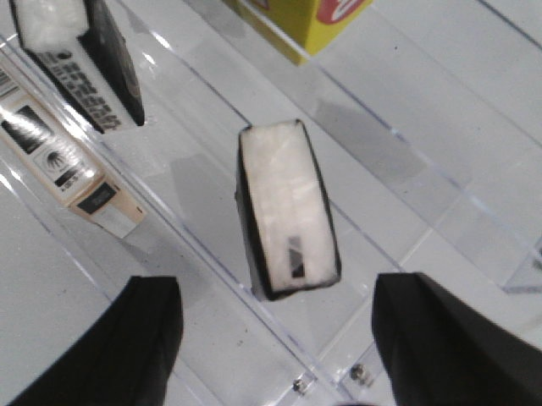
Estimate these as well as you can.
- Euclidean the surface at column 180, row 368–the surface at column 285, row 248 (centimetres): 17
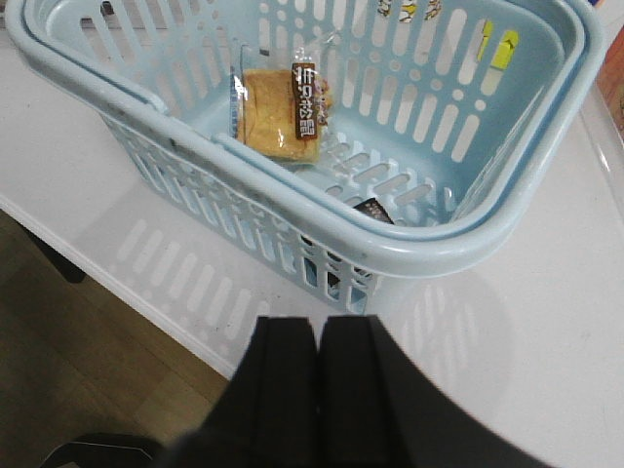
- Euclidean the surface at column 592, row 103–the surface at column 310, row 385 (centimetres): 53
